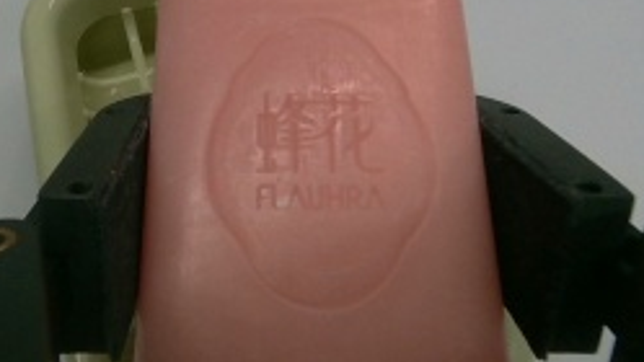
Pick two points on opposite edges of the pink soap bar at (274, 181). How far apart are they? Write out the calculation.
True size: about 4.5 cm
Edge pixels: (148, 181), (482, 181)
Size in pixels = 482 - 148 = 334 px
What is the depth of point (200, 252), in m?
0.070
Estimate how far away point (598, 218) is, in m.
0.065
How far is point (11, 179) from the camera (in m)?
0.147
